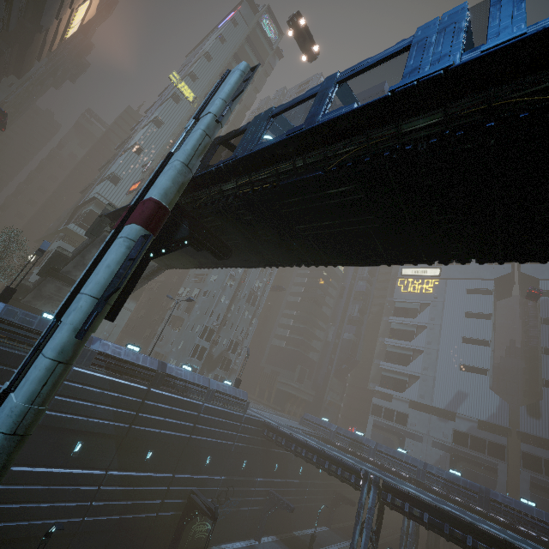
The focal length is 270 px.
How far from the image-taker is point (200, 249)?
11617mm

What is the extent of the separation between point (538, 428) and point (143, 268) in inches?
2646

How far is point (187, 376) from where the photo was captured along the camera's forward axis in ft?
84.1

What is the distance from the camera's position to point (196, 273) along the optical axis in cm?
5197

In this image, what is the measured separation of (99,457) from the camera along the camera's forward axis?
19797mm

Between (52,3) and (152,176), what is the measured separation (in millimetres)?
43618

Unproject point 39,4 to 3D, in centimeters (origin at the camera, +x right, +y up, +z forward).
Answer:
(-2772, 3188, 3244)

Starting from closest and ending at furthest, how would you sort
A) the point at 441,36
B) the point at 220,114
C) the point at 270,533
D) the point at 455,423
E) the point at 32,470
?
the point at 441,36 → the point at 220,114 → the point at 32,470 → the point at 270,533 → the point at 455,423

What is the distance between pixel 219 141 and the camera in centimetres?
1241

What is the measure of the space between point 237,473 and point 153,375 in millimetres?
15757

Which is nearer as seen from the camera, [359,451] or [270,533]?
[270,533]

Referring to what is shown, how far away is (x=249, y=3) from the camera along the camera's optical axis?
57844 mm

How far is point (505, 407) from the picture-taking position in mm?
50469

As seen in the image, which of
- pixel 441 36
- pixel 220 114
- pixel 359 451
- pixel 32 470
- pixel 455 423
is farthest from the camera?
pixel 455 423

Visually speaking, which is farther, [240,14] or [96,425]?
[240,14]

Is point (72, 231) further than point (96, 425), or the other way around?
point (72, 231)

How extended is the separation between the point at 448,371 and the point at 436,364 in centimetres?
244

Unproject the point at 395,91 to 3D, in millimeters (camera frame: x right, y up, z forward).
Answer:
(2423, 3657, 5480)

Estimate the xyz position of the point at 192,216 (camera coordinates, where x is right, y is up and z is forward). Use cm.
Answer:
(-331, 234, 1109)

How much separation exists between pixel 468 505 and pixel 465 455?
2611 centimetres

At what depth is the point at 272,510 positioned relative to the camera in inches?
1247

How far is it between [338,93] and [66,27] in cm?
6321

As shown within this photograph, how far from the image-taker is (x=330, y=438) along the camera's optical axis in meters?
40.8
